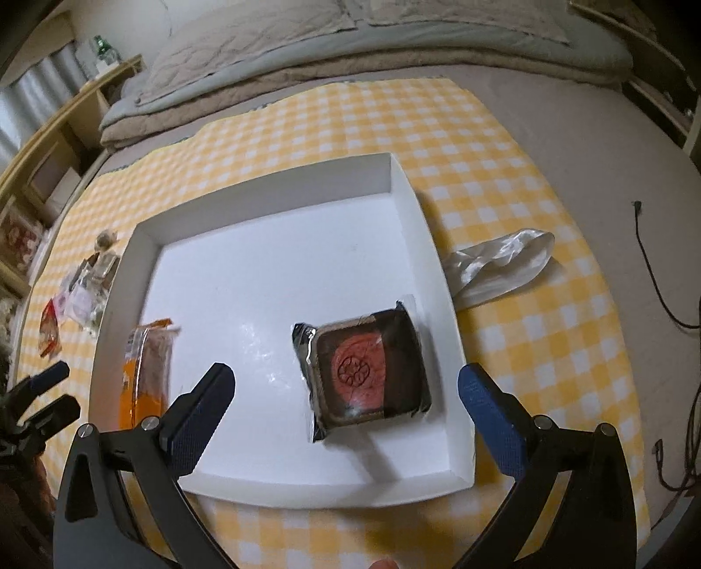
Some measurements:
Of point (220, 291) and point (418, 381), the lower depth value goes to point (418, 381).
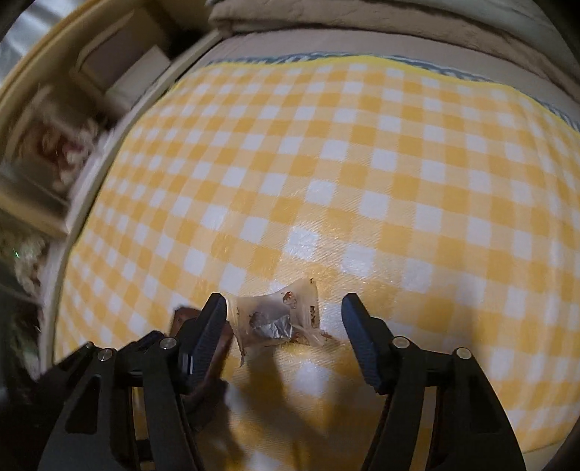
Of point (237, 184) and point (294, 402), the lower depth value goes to point (294, 402).
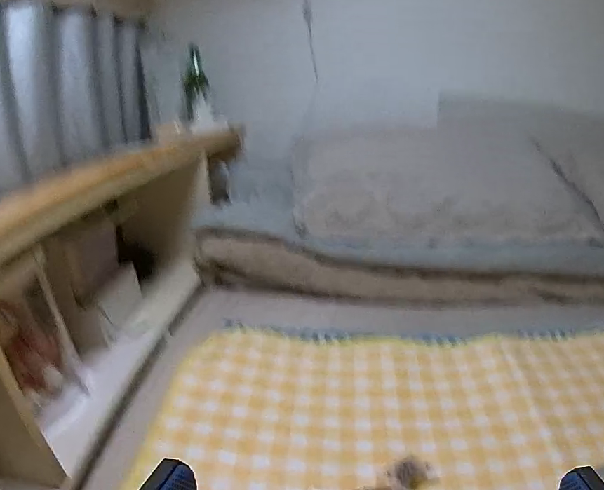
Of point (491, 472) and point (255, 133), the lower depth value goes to point (491, 472).
